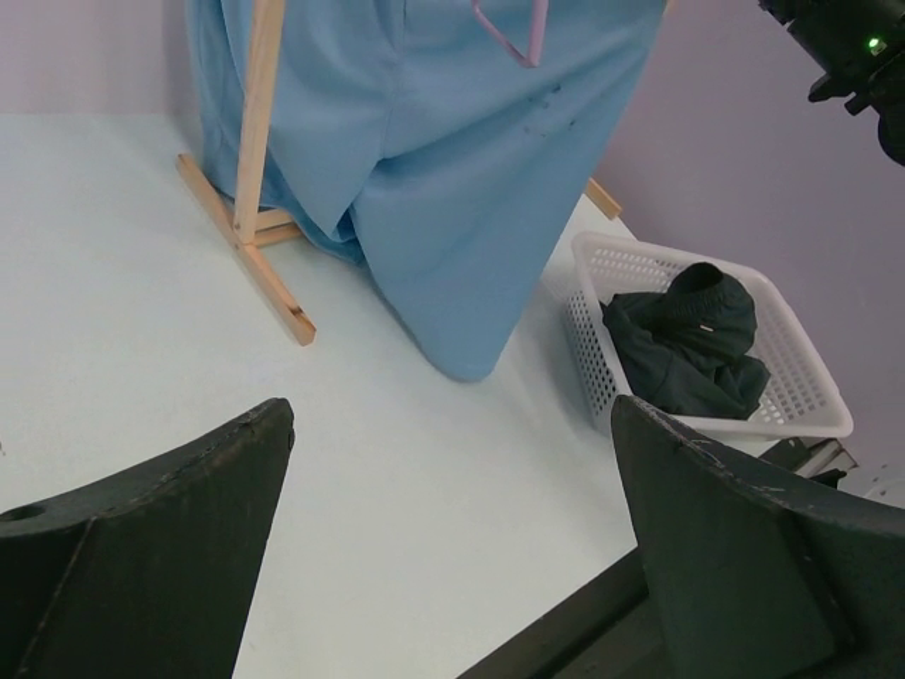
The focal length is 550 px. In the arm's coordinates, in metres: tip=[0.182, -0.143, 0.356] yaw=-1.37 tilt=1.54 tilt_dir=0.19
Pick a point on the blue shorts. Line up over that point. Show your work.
Blue shorts: at (431, 161)
Going straight down, the gripper lands at: (285, 638)
Error right in the picture ≈ 0.041 m
Error up in the picture ≈ 0.354 m
Picture right, in the arm's axes = (cos(yaw), sin(yaw)) = (cos(-1.37), sin(-1.37)) = (0.199, -0.980)
Picture up, in the arm's axes = (-sin(yaw), cos(yaw)) = (0.980, 0.199)
Move = error right × picture right + error up × picture up = 0.041 × (0.199, -0.980) + 0.354 × (0.980, 0.199) = (0.355, 0.030) m
New position = tip + move = (0.182, -0.143) + (0.355, 0.030) = (0.537, -0.113) m
Length of the move = √(0.355² + 0.030²) = 0.356 m
Lined up before the move (within 0.02 m)? 0.356 ≥ 0.02, so no
